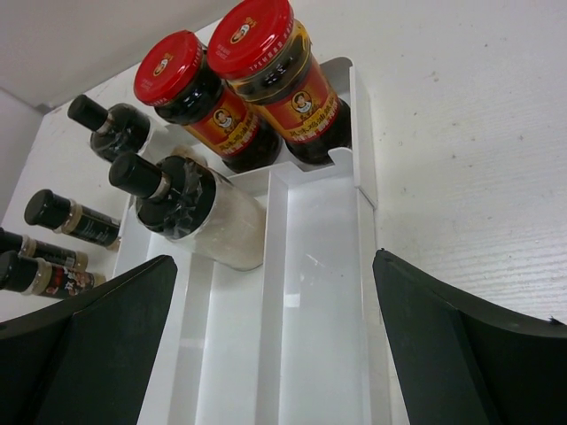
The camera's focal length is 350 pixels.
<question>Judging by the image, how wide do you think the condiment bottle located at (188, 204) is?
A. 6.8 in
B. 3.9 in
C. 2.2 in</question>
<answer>C</answer>
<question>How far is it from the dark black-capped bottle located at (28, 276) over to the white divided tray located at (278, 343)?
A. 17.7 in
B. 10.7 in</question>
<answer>B</answer>
